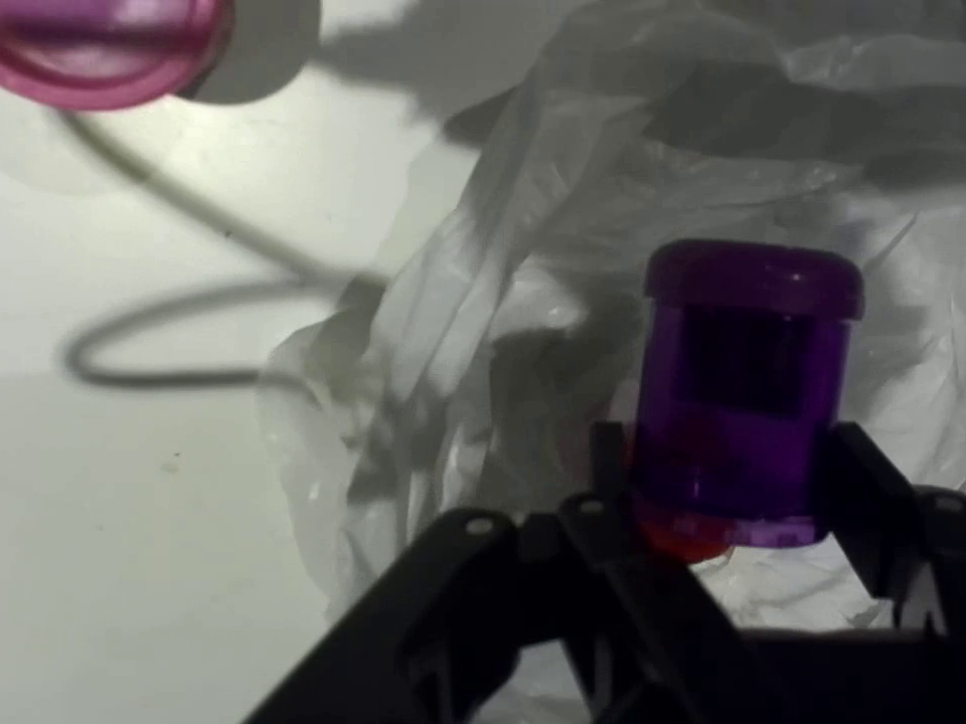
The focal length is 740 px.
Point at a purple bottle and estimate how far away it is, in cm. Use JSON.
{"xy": [740, 402], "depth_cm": 14.4}
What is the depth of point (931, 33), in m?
0.17
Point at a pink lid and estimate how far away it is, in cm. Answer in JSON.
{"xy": [85, 51], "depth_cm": 13.4}
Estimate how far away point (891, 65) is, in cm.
16.8
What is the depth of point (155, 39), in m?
0.14
